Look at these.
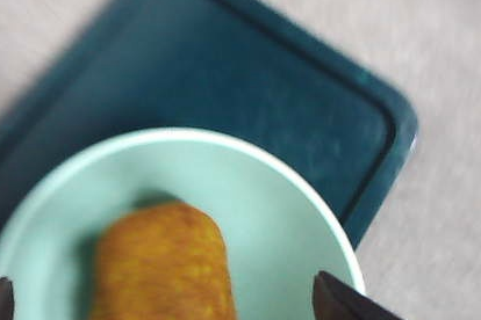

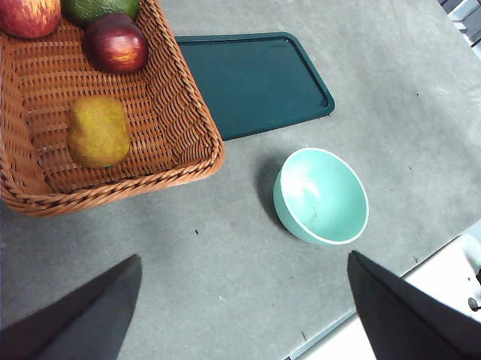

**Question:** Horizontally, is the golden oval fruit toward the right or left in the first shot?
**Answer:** left

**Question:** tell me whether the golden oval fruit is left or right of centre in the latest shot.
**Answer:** left

